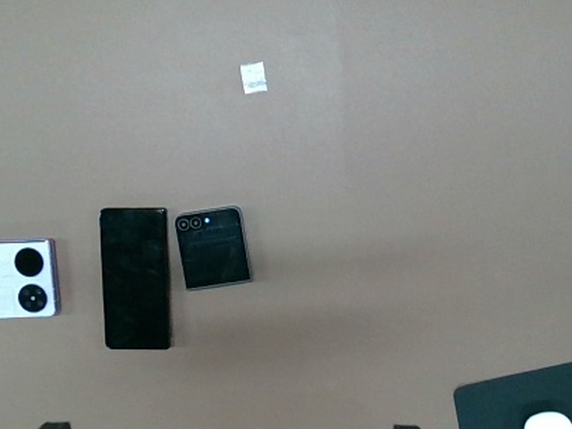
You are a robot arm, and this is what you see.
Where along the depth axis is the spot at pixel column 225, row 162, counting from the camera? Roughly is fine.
58 centimetres
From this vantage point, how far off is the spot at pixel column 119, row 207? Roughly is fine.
58 centimetres
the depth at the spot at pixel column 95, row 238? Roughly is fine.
59 centimetres
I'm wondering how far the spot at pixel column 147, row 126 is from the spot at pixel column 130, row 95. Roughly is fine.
4 centimetres
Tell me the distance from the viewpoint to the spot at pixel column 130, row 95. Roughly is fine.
57 centimetres
